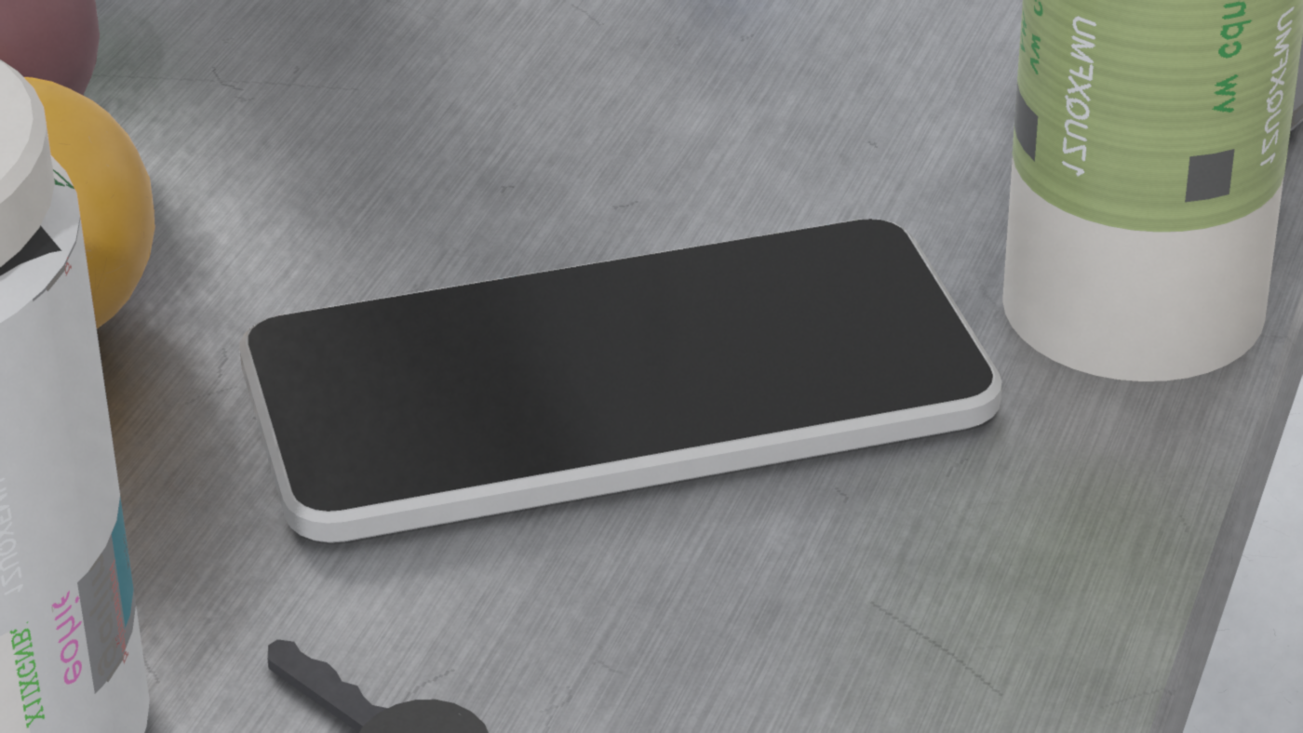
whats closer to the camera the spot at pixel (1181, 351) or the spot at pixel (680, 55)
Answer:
The spot at pixel (1181, 351).
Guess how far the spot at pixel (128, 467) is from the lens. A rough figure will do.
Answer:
Estimated at 669 millimeters.
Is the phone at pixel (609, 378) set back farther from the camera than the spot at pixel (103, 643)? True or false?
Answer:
True
